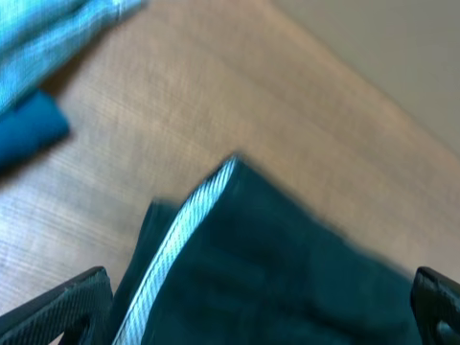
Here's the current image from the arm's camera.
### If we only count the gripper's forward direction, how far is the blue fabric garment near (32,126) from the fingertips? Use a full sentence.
The fingertips would draw level with the blue fabric garment near (32,126) after a forward move of 6.6cm.

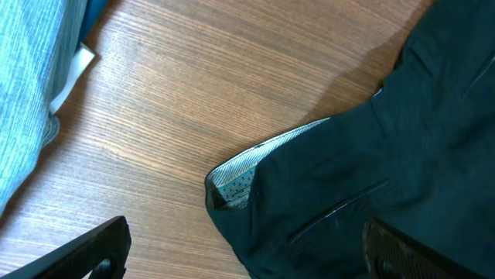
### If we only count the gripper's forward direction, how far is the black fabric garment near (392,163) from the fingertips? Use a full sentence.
The fingertips would draw level with the black fabric garment near (392,163) after a forward move of 16.2cm.

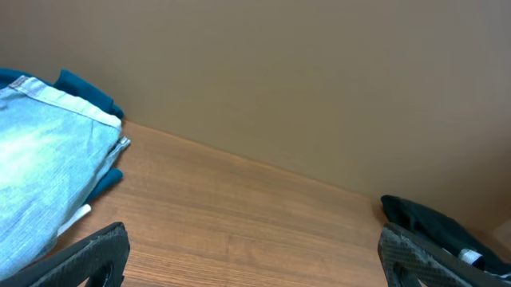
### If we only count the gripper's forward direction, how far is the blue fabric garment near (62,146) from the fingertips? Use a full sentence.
The fingertips would draw level with the blue fabric garment near (62,146) after a forward move of 26.6cm.

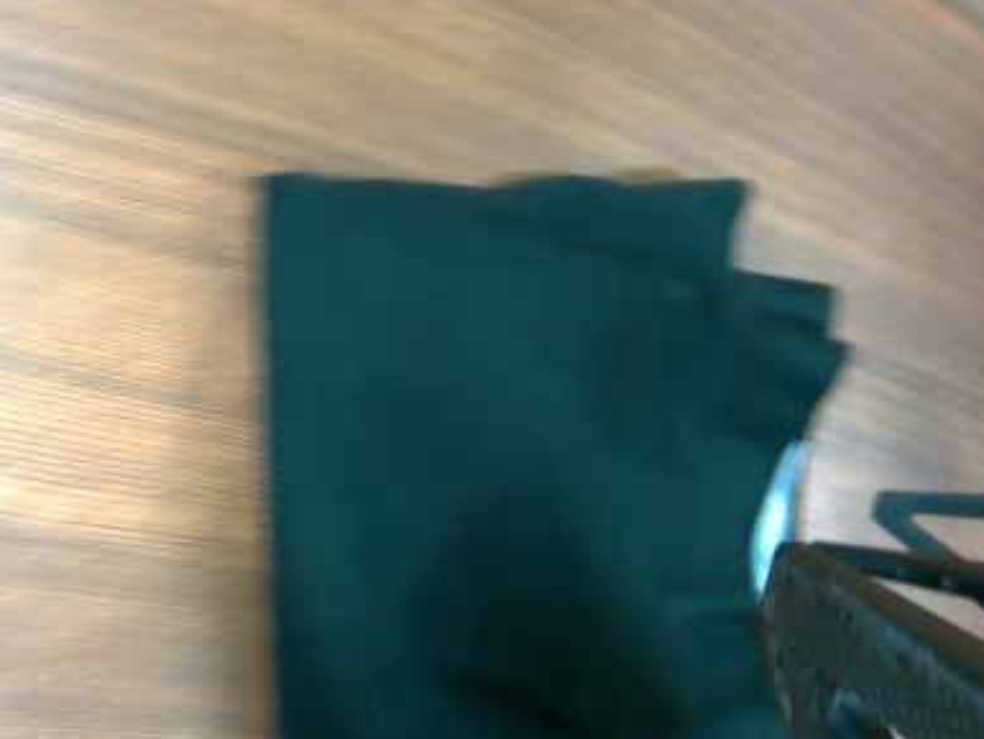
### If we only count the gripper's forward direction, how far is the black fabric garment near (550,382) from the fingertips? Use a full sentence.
The fingertips would draw level with the black fabric garment near (550,382) after a forward move of 23.1cm.

